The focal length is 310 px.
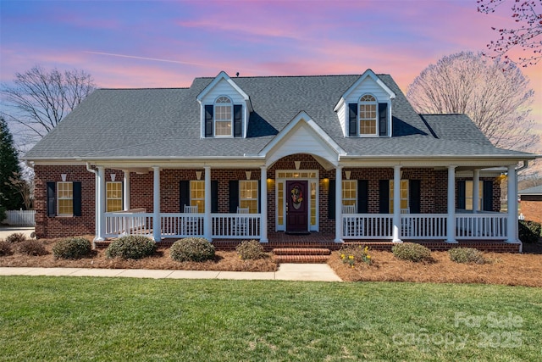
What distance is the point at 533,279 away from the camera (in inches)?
336

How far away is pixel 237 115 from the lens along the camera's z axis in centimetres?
1384

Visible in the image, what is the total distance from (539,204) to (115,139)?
93.2 ft

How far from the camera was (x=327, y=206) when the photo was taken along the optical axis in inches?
556

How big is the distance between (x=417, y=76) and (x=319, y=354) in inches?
1301

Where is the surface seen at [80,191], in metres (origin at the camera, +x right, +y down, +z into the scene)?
(-8.90, 0.47, 14.54)

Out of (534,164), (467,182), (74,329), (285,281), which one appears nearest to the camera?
(74,329)

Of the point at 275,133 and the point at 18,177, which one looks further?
the point at 18,177

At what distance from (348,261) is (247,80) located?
11661mm

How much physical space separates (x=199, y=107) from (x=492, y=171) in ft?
48.1

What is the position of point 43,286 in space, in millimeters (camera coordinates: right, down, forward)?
(-5494, 2558, 7535)

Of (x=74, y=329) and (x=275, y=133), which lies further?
(x=275, y=133)

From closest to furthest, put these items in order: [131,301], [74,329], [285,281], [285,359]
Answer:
[285,359] → [74,329] → [131,301] → [285,281]

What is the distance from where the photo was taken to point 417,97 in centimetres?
3159

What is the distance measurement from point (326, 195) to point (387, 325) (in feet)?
29.3

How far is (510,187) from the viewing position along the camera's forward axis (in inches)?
464

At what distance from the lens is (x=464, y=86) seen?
94.4ft

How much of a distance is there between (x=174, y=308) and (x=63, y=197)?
11.8m

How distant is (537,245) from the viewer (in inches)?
541

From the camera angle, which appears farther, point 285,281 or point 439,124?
point 439,124

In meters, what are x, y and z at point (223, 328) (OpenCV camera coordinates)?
(-0.78, 2.45, 5.18)

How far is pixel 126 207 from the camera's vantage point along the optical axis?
1409cm

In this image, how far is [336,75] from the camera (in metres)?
17.4
